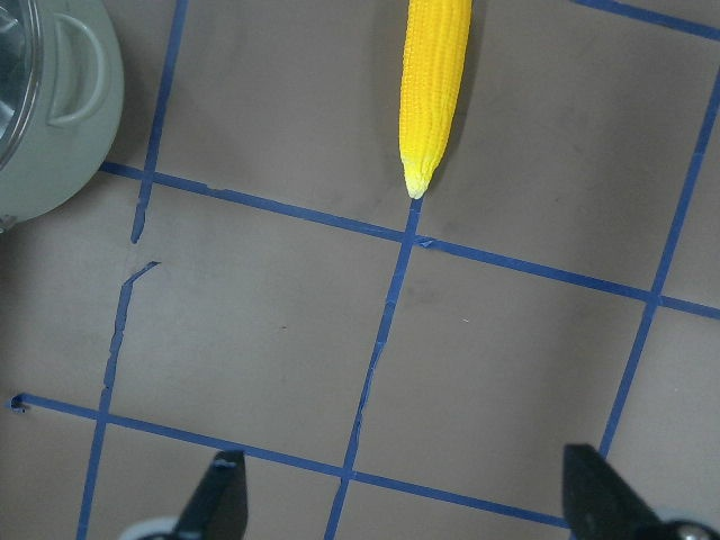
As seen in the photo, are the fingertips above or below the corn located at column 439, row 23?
below
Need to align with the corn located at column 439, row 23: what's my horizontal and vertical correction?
right 46 millimeters, up 227 millimeters
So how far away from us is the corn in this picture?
411 millimeters
